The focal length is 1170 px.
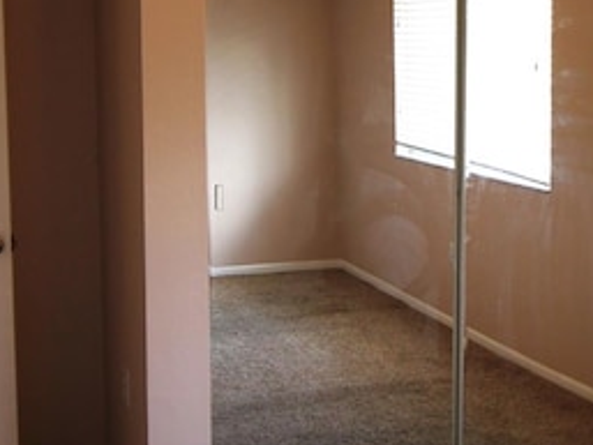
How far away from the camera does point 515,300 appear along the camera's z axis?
4.11 metres

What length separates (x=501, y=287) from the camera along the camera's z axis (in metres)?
4.08

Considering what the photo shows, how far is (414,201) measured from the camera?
13.0ft

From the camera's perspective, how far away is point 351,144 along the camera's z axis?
3.88 metres

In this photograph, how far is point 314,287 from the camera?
3.92m

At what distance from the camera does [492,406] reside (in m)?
4.14

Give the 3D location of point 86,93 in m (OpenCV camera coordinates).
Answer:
(-0.74, -0.46, 4.23)

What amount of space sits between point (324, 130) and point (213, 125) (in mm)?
393

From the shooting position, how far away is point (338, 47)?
3817 millimetres

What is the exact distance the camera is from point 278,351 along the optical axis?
389cm

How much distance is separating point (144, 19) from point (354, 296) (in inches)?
46.1

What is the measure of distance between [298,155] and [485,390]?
1083 millimetres

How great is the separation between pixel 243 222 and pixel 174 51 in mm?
618

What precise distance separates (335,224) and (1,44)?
123 centimetres

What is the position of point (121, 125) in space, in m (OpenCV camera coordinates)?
(-0.56, -0.31, 3.84)

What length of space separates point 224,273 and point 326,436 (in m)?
0.69

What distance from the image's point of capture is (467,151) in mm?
3914

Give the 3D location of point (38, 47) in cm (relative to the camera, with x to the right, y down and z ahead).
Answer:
(-89, -61, 416)
